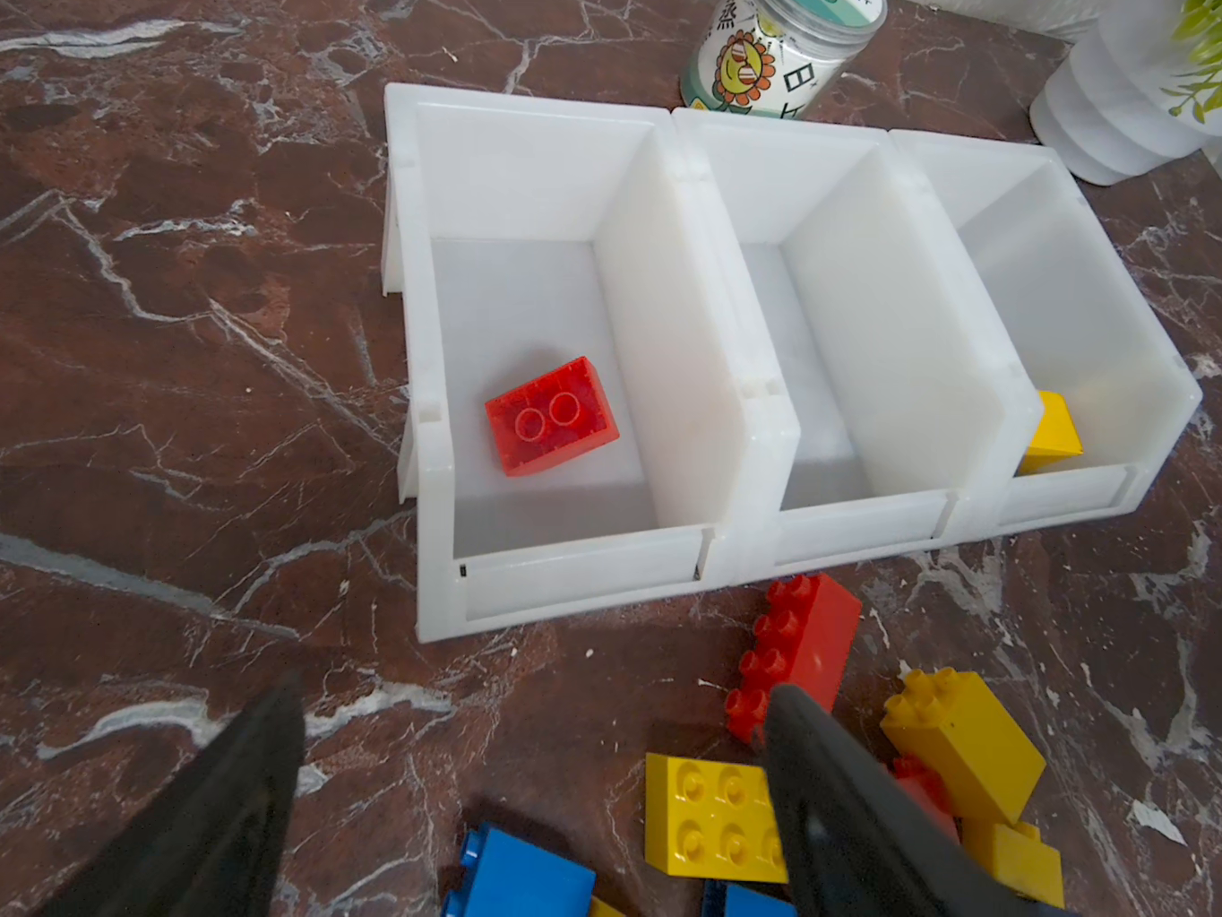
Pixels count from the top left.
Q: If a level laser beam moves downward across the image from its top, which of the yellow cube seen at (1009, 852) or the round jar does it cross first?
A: The round jar
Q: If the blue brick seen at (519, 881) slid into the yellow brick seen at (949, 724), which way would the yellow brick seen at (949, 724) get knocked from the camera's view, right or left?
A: Right
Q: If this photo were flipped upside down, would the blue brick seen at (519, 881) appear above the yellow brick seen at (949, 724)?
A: Yes
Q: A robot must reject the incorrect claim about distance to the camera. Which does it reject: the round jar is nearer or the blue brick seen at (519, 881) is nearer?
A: The round jar is nearer
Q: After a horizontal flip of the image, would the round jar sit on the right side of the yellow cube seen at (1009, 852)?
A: Yes
